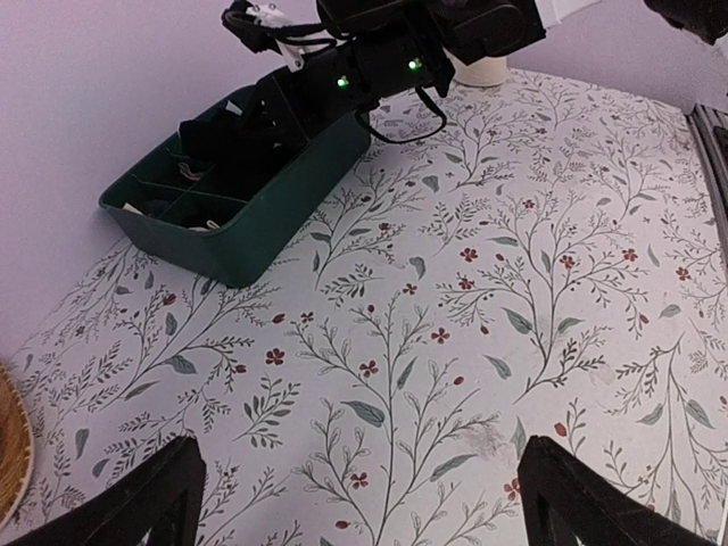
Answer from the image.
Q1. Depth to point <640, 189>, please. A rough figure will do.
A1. Approximately 38 cm.

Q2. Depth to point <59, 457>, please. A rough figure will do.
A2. Approximately 26 cm.

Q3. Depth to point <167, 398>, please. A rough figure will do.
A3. Approximately 29 cm.

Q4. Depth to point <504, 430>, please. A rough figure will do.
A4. Approximately 24 cm.

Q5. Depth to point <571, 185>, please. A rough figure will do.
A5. Approximately 40 cm.

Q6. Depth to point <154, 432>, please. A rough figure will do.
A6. Approximately 27 cm.

